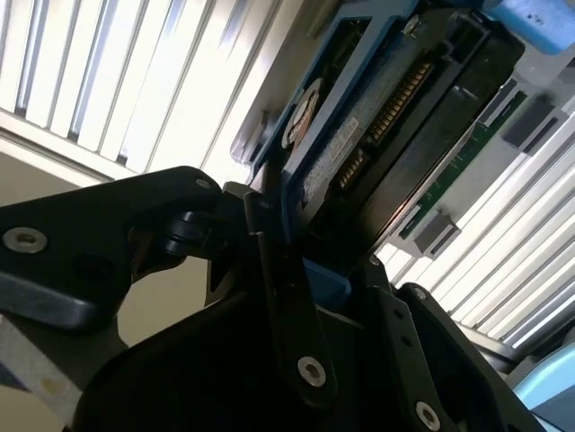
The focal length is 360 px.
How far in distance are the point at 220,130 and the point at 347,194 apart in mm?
197

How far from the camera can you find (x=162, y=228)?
9.8 cm

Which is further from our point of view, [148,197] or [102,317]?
[148,197]

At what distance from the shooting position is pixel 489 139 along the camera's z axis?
256 mm

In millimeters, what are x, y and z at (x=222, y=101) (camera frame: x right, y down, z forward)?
(-49, -86, 272)

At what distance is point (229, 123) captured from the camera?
281 mm

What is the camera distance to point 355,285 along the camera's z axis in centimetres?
11.6

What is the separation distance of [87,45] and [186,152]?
0.333 feet

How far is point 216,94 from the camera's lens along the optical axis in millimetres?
269

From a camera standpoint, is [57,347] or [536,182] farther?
[536,182]

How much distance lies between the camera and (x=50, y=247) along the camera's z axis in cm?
6.8

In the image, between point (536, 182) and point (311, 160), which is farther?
point (536, 182)

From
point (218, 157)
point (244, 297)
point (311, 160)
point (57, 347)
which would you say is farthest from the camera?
point (218, 157)

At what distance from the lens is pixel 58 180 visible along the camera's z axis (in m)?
0.30

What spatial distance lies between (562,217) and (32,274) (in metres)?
0.39

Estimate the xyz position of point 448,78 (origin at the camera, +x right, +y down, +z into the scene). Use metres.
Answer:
(0.042, -0.035, 0.091)

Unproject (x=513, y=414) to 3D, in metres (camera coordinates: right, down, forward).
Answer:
(0.052, 0.045, 0.080)

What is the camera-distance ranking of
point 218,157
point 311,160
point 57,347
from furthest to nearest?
1. point 218,157
2. point 311,160
3. point 57,347

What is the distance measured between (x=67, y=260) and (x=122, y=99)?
0.792 ft

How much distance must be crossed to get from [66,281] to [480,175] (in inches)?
12.07

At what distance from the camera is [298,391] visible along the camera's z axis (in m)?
0.06

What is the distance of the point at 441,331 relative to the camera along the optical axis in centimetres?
10.1

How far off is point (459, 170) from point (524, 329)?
23.8cm
